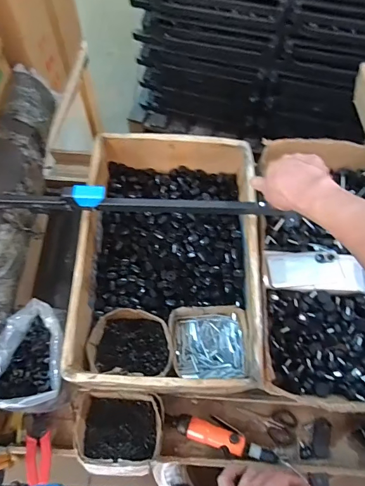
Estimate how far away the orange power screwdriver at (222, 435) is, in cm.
77.9
